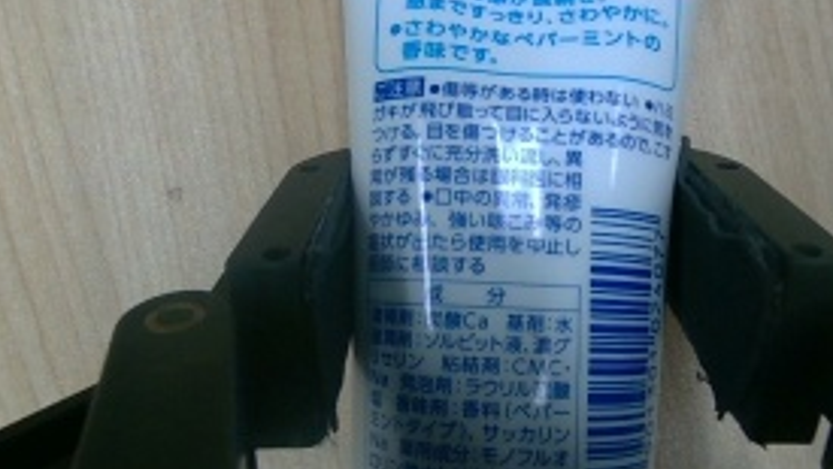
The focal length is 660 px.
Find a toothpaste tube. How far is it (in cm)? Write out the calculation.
Location: (513, 149)
Opposite edges: (355, 208), (670, 208)
Size in the image = 670 - 355 = 315 px
Real size ~ 4.1 cm
Distance from the camera = focal length * real size / size in the image = 660 * 4.1 / 315 = 8.6 cm
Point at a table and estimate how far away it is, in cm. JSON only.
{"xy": [53, 74], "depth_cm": 11.3}
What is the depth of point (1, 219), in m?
0.114
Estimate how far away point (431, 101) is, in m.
0.082
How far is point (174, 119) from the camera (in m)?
0.113
